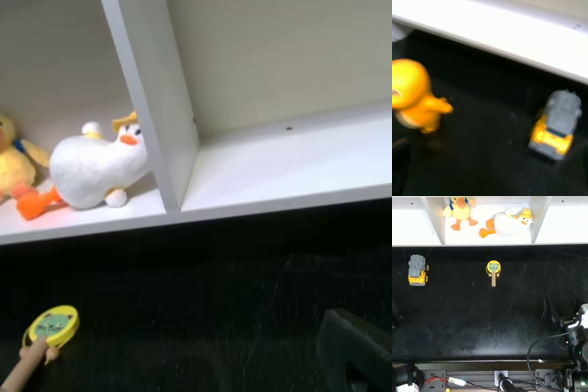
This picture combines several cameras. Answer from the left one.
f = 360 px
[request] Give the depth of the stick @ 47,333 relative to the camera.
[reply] 32.7 cm
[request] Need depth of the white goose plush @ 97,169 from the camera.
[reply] 34.4 cm
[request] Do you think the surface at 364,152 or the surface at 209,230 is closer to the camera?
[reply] the surface at 364,152
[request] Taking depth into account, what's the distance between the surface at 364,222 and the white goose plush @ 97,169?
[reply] 28.2 cm
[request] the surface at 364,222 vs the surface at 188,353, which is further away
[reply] the surface at 364,222
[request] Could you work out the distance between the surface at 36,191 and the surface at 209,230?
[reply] 21.8 cm
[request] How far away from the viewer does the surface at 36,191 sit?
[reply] 41.8 cm
